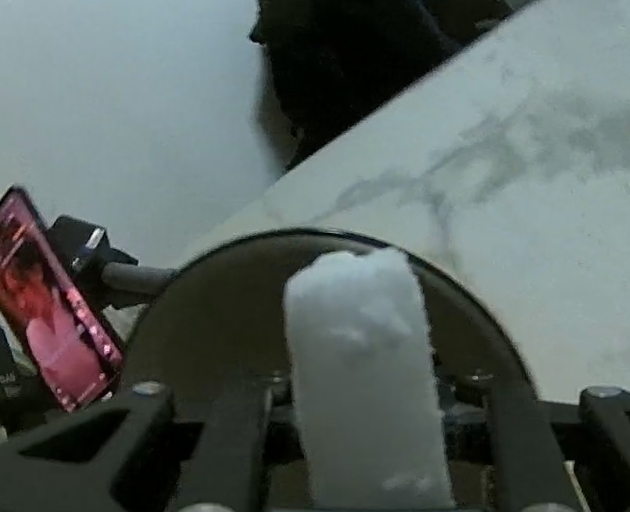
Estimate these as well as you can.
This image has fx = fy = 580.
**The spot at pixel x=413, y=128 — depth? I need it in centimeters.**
44.2 cm

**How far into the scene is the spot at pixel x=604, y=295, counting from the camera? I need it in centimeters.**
18.6 cm

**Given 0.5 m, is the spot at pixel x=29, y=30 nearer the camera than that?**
nope

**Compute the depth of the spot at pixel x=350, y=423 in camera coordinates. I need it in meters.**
0.073 m

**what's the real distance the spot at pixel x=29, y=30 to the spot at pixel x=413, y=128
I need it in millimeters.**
877 mm

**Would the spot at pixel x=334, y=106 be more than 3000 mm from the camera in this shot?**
nope

